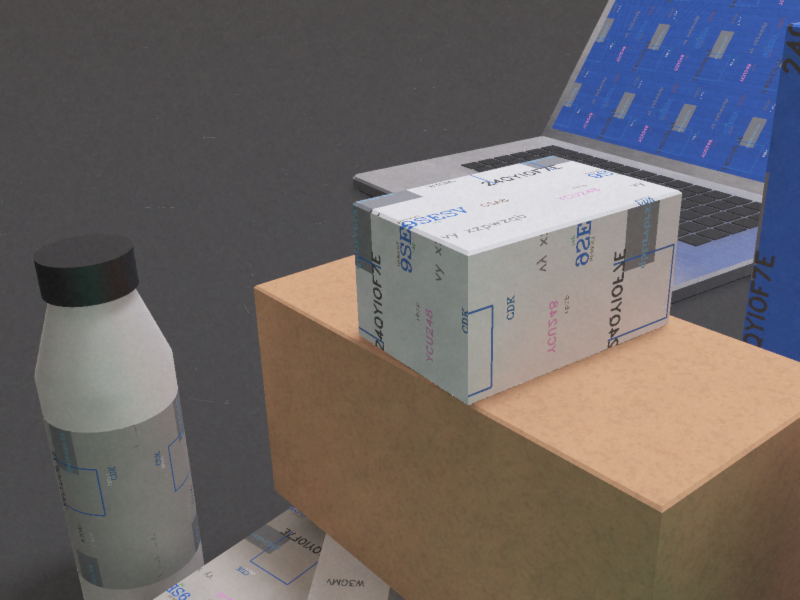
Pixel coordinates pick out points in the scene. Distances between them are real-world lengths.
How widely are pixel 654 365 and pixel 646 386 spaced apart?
0.040 feet

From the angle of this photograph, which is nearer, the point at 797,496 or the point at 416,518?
the point at 797,496

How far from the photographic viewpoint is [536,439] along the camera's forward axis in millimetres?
208

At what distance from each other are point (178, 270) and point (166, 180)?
0.237 meters

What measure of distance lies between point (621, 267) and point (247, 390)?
268mm

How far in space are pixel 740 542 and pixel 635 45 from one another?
709mm

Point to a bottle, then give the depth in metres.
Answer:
(114,423), 0.281 metres

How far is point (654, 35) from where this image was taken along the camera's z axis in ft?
2.716

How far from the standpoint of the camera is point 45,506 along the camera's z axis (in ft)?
1.232

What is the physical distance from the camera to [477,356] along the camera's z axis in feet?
0.715

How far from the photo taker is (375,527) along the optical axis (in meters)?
0.280

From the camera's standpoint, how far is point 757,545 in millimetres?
222

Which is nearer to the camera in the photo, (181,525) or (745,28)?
(181,525)

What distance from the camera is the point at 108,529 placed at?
296 mm

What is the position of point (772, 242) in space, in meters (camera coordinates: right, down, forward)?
(0.149, -0.023, 0.355)

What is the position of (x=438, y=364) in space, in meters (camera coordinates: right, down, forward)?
(0.010, 0.017, 0.228)

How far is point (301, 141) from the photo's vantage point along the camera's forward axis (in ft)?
3.125
